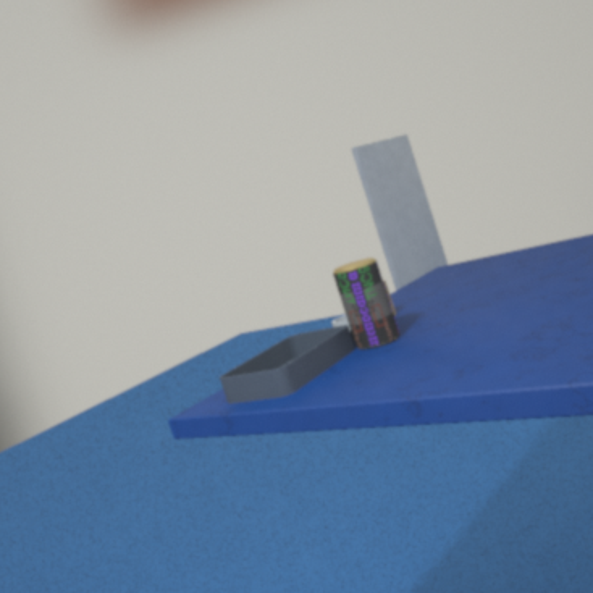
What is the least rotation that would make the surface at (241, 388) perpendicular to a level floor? Roughly 0°
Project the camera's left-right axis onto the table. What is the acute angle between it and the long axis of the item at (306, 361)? Roughly 58°
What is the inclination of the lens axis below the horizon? Roughly 7°
